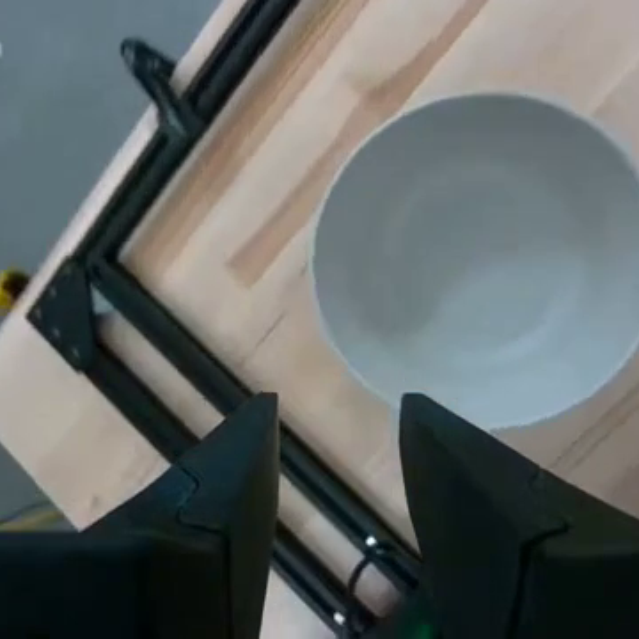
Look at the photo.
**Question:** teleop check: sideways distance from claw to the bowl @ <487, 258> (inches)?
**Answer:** 4.2 in right.

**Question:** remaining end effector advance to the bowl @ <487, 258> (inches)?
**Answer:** 9.8 in.

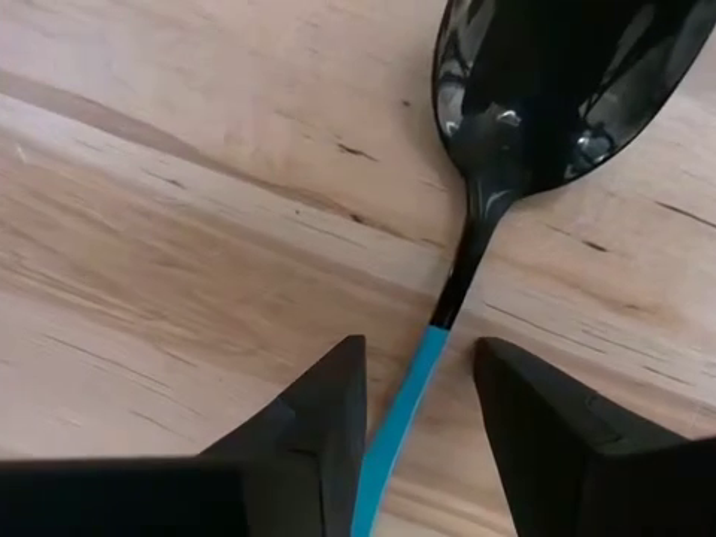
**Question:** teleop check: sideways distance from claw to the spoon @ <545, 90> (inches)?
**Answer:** 0.8 in right.

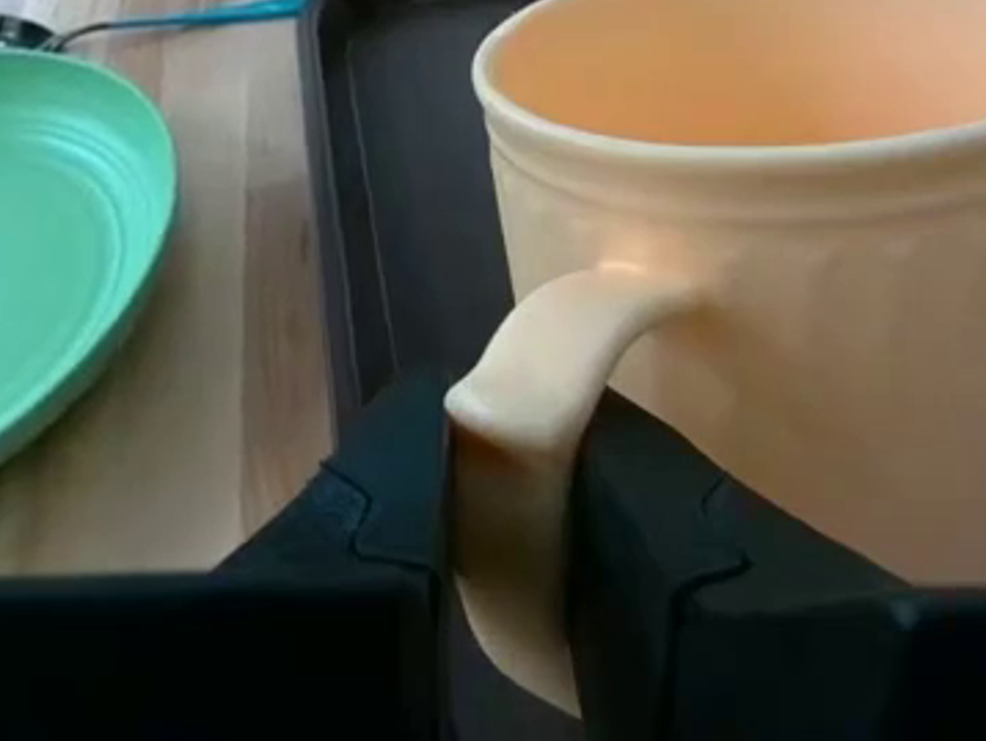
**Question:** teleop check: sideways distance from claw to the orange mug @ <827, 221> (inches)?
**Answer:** 1.2 in right.

